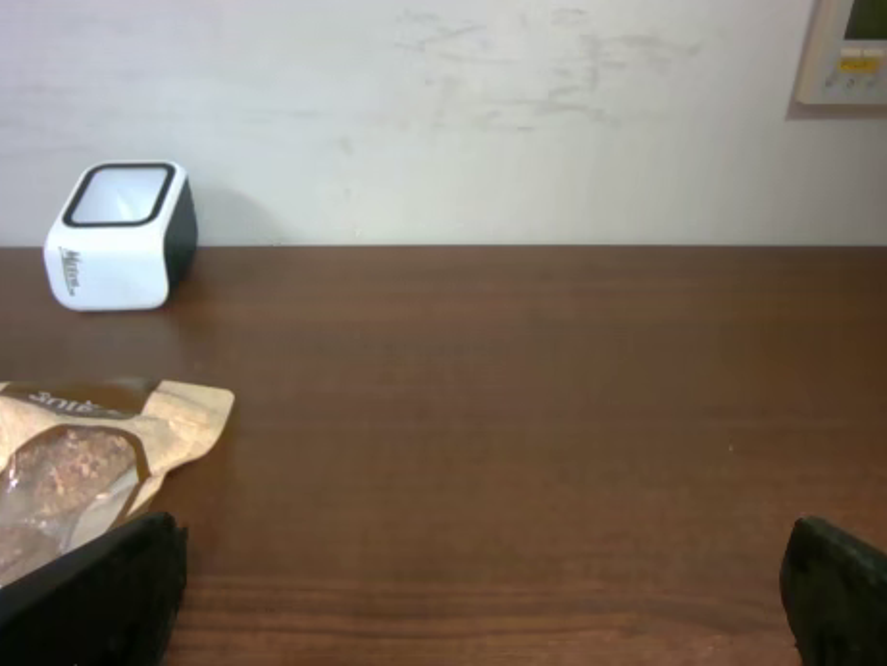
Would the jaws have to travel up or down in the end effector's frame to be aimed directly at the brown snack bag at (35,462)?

Down.

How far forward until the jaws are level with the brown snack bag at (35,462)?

169 millimeters.

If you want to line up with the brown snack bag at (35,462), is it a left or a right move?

Left.

